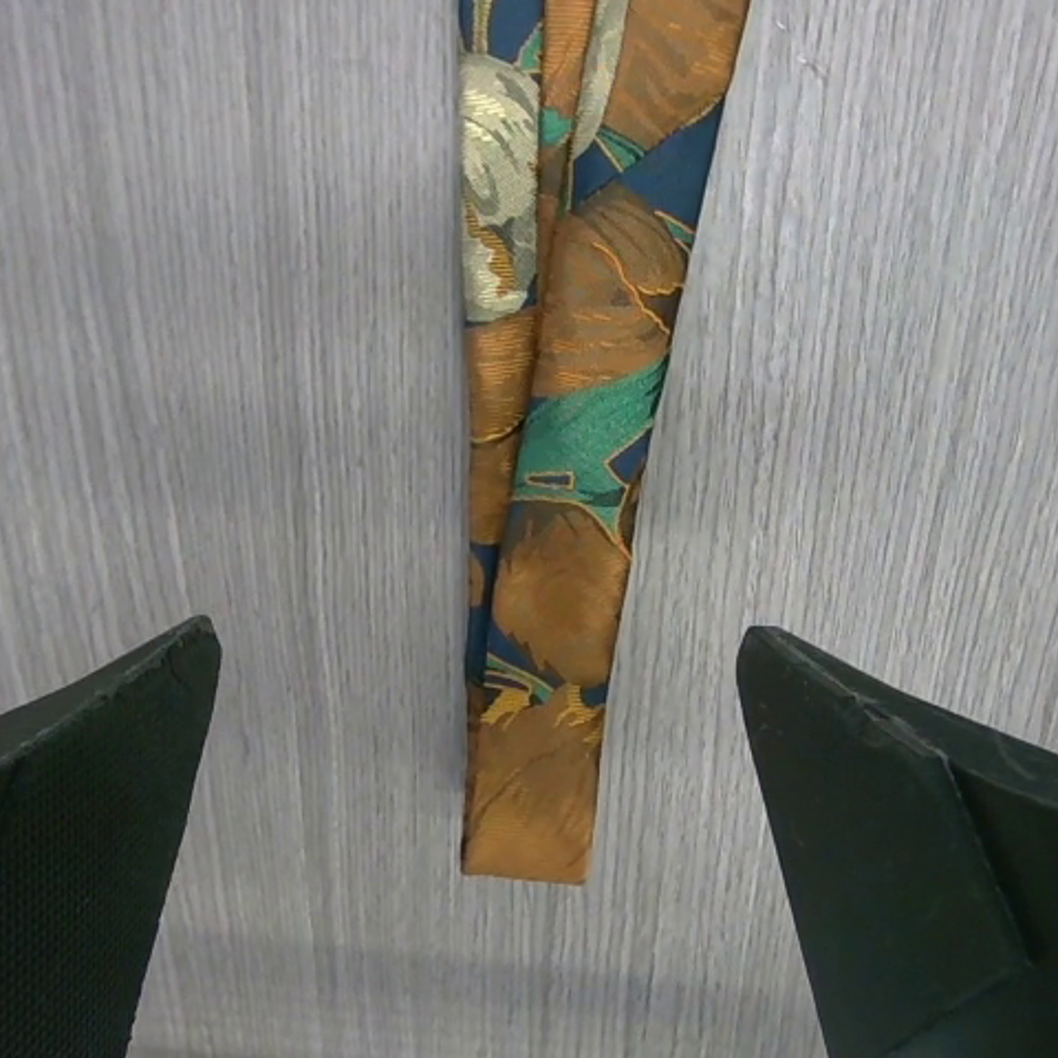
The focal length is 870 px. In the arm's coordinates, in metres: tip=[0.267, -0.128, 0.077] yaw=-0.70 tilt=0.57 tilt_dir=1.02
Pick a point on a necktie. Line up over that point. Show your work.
Necktie: at (589, 98)
Going straight down, the gripper lands at: (510, 547)
Error right in the image ≈ 0.015 m
Error up in the image ≈ 0.092 m
Image right, in the arm's axes = (cos(yaw), sin(yaw)) = (cos(-0.70), sin(-0.70)) = (0.765, -0.644)
Image up, in the arm's axes = (-sin(yaw), cos(yaw)) = (0.644, 0.765)
Move = error right × image right + error up × image up = 0.015 × (0.765, -0.644) + 0.092 × (0.644, 0.765) = (0.071, 0.061) m
New position = tip + move = (0.267, -0.128) + (0.071, 0.061) = (0.338, -0.067) m
Distance to move = √(0.071² + 0.061²) = 0.094 m
Lined up already (within 0.02 m)? 0.094 ≥ 0.02, so no
